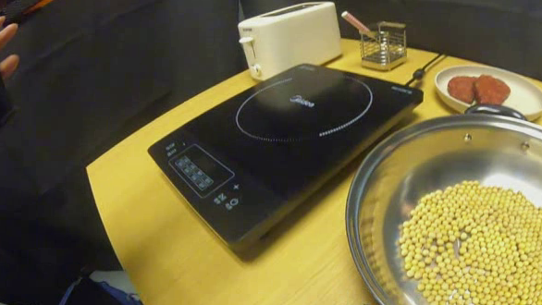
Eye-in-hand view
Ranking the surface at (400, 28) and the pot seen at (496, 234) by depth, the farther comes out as the surface at (400, 28).
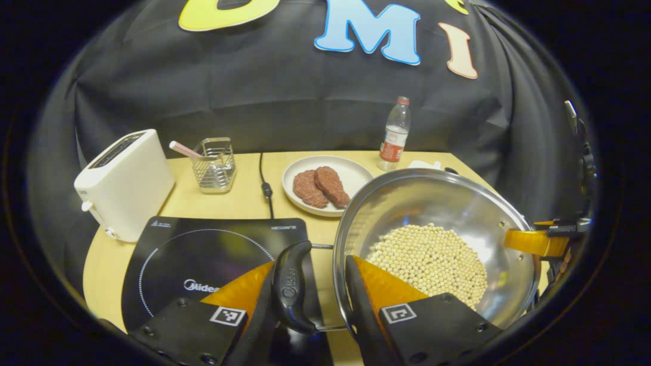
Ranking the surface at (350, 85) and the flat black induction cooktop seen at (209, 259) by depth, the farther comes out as the surface at (350, 85).
